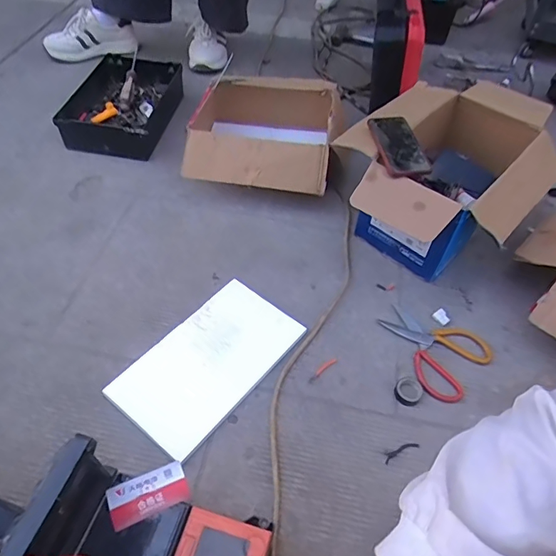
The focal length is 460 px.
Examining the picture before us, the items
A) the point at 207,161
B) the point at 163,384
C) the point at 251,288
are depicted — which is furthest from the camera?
the point at 207,161

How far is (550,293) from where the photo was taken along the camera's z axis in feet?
2.633

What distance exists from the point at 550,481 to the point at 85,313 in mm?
770

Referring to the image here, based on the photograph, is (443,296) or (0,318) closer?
(0,318)

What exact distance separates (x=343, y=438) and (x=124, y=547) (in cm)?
35.6

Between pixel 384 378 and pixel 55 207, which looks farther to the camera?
pixel 55 207

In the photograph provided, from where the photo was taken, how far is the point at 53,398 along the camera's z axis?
0.753 meters

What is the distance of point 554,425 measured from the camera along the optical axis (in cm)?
31.2

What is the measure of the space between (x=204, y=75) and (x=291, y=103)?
39.0 centimetres

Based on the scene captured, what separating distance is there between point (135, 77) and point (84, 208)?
0.463 metres

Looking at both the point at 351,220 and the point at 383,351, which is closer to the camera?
the point at 383,351

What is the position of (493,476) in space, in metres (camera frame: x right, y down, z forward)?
(0.147, 0.135, 0.313)

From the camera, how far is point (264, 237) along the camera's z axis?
1.002m

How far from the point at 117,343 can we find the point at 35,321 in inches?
6.39

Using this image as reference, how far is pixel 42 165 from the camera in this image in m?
1.106

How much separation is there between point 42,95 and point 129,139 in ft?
1.296

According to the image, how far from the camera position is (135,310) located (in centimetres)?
86.5

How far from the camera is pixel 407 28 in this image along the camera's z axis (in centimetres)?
105.5

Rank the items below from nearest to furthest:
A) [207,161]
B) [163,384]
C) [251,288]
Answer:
[163,384], [251,288], [207,161]

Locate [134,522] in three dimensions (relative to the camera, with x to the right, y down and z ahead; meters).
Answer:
(-0.171, 0.291, 0.545)

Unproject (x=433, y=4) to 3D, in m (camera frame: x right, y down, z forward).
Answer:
(0.532, -0.933, 1.563)

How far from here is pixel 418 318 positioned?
0.887 m

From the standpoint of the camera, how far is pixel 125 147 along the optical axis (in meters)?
1.137
